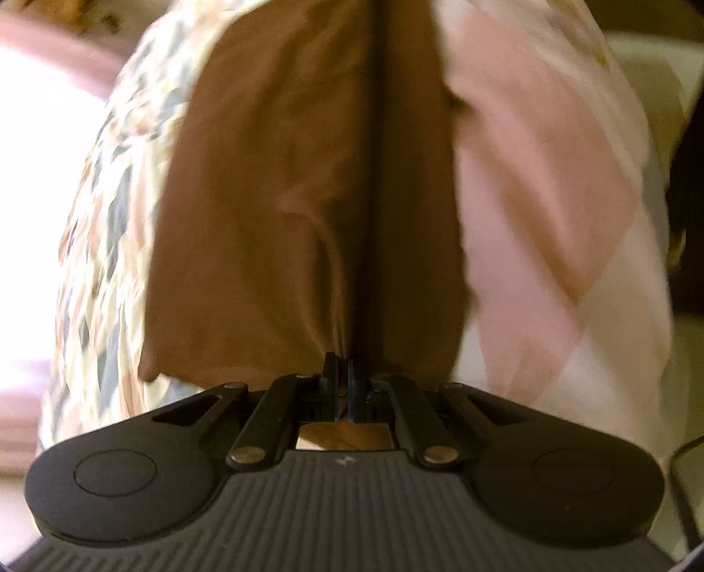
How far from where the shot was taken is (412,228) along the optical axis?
150 millimetres

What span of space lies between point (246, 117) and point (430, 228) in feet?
0.49

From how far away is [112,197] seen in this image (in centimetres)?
51.8

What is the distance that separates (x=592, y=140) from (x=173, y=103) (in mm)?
588

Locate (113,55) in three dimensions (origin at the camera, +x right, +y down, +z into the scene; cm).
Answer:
(-145.2, -139.6, 127.2)

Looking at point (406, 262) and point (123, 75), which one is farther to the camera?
point (123, 75)

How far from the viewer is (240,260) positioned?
186mm

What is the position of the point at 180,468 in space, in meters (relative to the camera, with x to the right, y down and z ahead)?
(-0.033, 0.037, 0.051)

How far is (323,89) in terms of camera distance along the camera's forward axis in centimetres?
17.2

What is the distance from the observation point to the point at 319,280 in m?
0.16

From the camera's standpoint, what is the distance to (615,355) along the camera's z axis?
92 mm

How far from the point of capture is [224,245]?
0.19m

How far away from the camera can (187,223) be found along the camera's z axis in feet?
0.69

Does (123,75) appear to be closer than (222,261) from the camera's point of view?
No

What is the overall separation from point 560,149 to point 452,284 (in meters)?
0.08

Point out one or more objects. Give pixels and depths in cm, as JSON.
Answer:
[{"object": "brown garment", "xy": [273, 211], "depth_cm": 17.9}]

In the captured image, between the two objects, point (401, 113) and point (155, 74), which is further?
point (155, 74)

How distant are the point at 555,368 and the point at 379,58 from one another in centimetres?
19.5
